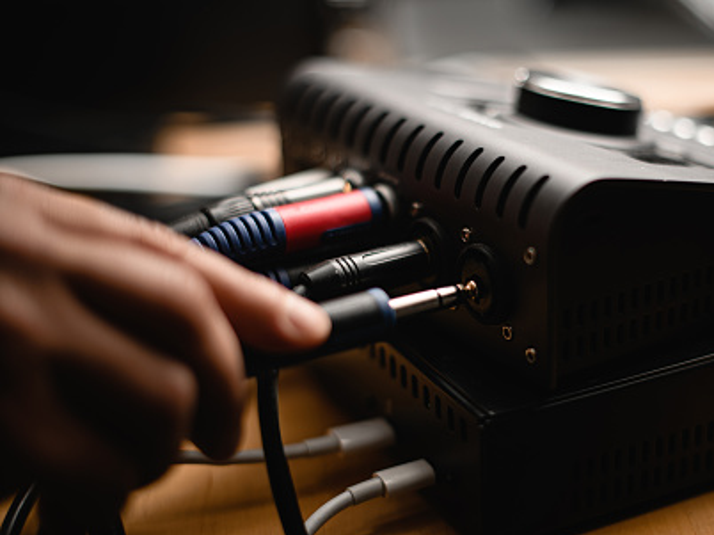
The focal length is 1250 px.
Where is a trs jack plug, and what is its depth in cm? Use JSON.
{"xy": [366, 320], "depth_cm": 37.9}
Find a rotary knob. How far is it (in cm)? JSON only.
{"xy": [578, 103], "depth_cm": 47.9}
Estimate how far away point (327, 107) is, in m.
0.53
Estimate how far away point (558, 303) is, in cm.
40.2
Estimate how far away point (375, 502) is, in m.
0.45
